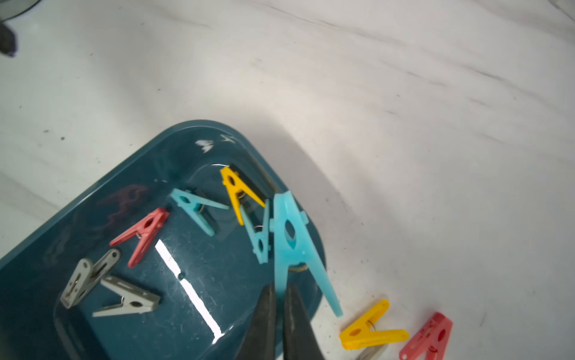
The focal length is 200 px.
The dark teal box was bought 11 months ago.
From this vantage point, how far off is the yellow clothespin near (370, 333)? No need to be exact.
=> Approximately 18 centimetres.
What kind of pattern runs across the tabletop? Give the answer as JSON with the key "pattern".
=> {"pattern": "marbled veins"}
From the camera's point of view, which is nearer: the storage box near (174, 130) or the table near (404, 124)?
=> The storage box.
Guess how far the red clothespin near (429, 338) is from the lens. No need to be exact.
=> Approximately 18 centimetres.
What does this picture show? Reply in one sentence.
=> A gripper holds a light blue clothespin above a dark teal box containing other clothespins, with more clothespins lying on the pale surface beside it.
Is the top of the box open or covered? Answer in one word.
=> Open
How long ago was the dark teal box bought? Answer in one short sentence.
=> It was bought 11 months ago.
